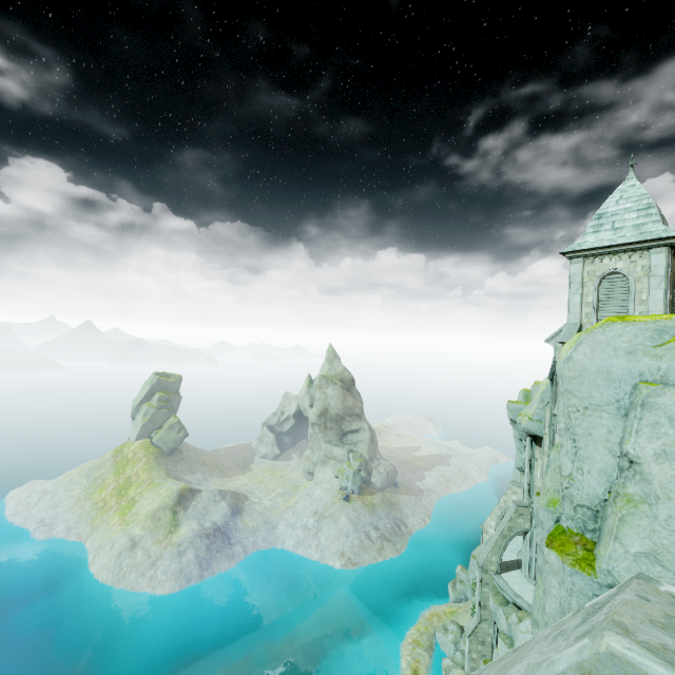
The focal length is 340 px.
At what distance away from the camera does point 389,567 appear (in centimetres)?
5428

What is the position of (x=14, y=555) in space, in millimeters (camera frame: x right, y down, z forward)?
(-52021, 35049, 54312)

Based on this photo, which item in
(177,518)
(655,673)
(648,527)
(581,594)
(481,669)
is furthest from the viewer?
(177,518)

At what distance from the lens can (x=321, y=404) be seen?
73500 mm

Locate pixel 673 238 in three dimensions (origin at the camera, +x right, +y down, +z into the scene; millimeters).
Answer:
(19020, -5584, 19109)

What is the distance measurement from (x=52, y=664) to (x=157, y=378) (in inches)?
1860

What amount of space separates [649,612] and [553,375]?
25.6 m

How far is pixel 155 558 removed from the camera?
49.4m

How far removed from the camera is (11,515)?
6303 cm

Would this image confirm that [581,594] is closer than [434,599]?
Yes

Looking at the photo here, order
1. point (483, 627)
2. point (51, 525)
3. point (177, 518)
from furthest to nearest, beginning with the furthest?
point (51, 525), point (177, 518), point (483, 627)

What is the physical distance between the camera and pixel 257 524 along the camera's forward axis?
59.9 m

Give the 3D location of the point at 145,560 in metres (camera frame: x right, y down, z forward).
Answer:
(-28.03, 32.49, 49.16)

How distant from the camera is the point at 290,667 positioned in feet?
135

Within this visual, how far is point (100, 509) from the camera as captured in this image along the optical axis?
60469mm

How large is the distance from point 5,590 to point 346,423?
196 ft

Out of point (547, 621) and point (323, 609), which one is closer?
point (547, 621)

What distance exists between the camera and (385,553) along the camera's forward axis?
55.9 meters

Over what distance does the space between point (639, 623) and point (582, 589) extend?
5.13m

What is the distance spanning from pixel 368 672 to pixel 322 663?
6.77 m

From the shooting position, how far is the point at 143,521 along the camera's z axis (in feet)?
177

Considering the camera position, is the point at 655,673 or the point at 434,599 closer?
the point at 655,673

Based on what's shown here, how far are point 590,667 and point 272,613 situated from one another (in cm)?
5912
